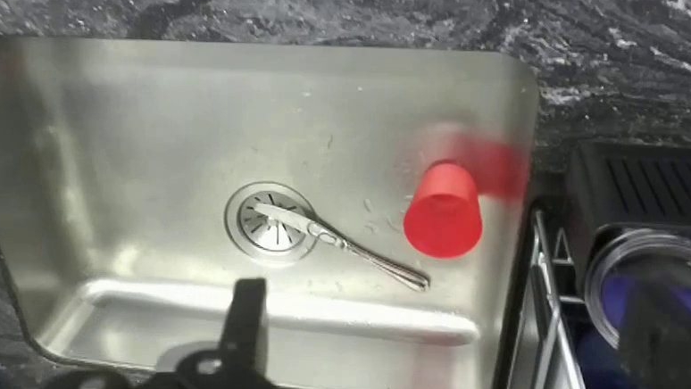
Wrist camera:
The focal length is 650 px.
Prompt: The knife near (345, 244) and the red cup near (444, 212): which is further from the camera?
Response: The knife

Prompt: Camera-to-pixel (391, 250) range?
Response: 0.769 m

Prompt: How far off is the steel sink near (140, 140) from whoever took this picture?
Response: 0.753 m

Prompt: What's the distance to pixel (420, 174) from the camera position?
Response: 0.716 m

